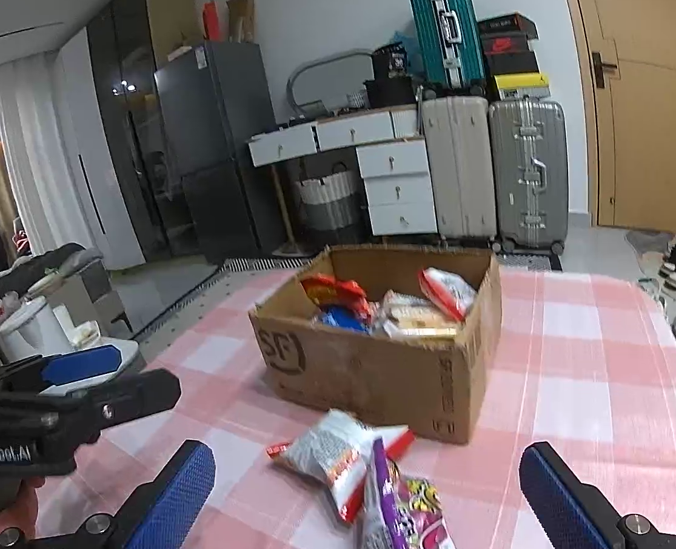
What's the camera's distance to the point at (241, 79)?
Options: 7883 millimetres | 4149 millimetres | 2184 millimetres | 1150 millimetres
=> 2184 millimetres
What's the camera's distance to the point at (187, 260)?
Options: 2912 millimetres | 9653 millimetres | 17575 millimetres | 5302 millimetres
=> 2912 millimetres
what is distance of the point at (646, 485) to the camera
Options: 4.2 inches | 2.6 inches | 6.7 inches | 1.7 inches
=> 6.7 inches
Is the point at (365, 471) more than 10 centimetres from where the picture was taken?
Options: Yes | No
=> Yes
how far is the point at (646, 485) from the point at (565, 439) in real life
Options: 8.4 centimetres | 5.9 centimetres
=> 8.4 centimetres
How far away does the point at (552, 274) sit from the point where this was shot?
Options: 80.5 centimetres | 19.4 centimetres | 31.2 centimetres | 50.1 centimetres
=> 50.1 centimetres
